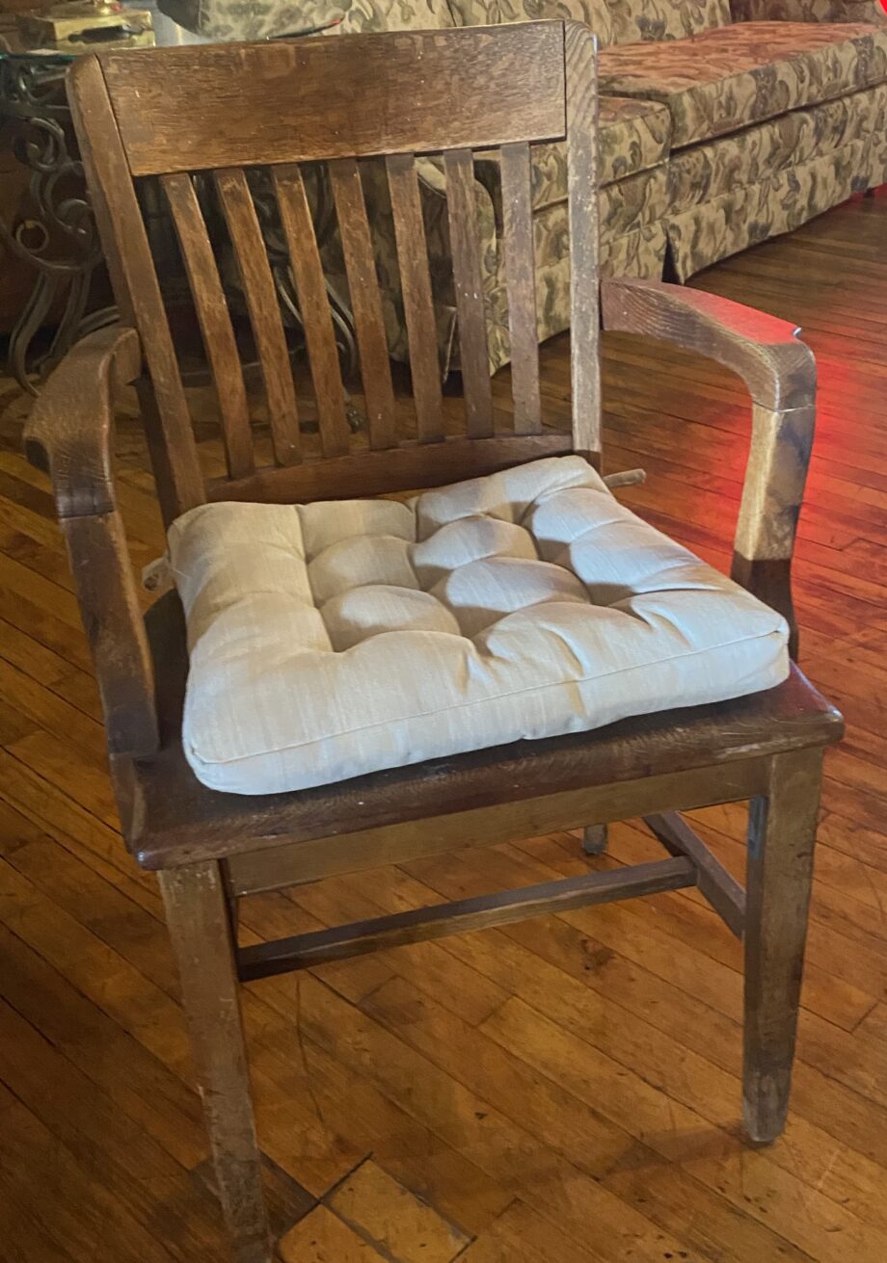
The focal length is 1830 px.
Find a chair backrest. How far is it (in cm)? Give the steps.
Pixel: (345, 135)
Edges: (88, 173), (595, 305)
Size in pixels = sqrt((595 - 88)**2 + (305 - 173)**2) = 524 px
True size ~ 44.5 cm
Distance = focal length * true size / size in pixels = 1830 * 44.5 / 524 = 155.4 cm
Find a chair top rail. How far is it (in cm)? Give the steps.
Pixel: (330, 93)
Edges: (72, 78), (561, 82)
Size in pixels = sqrt((561 - 72)**2 + (82 - 78)**2) = 489 px
True size ~ 40.7 cm
Distance = focal length * true size / size in pixels = 1830 * 40.7 / 489 = 152.3 cm
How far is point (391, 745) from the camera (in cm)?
124.8
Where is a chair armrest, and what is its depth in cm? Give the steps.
Pixel: (100, 527)
Edges: (77, 345), (130, 754)
Size in pixels = sqrt((130 - 77)**2 + (754 - 345)**2) = 412 px
True size ~ 28.4 cm
Distance = focal length * true size / size in pixels = 1830 * 28.4 / 412 = 126.1 cm
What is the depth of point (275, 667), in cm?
127.9
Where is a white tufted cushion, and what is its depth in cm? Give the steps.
Pixel: (443, 628)
Edges: (190, 648), (781, 618)
Size in pixels = sqrt((781 - 190)**2 + (648 - 618)**2) = 592 px
True size ~ 42.9 cm
Distance = focal length * true size / size in pixels = 1830 * 42.9 / 592 = 132.6 cm
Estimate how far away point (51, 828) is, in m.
1.968
